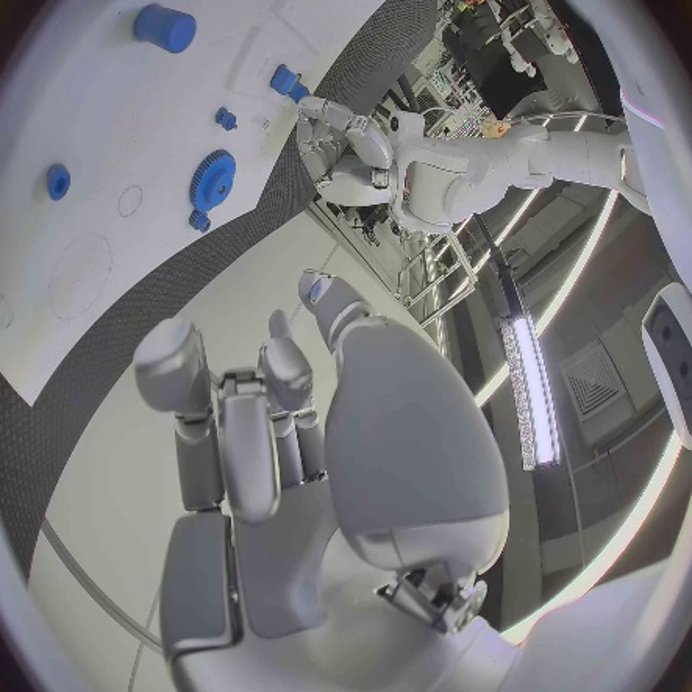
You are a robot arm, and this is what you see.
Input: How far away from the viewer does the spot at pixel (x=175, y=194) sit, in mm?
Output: I'd estimate 149 millimetres.
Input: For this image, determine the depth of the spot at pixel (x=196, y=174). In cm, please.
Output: I'd say 15.7 centimetres.
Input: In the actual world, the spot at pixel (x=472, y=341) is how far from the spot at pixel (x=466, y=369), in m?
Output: 0.261 metres or so.
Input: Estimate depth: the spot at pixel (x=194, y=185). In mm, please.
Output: The camera is 161 millimetres from the spot at pixel (x=194, y=185).
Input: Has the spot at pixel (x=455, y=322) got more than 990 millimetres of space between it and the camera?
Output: Yes.
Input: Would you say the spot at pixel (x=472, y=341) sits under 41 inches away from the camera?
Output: No.
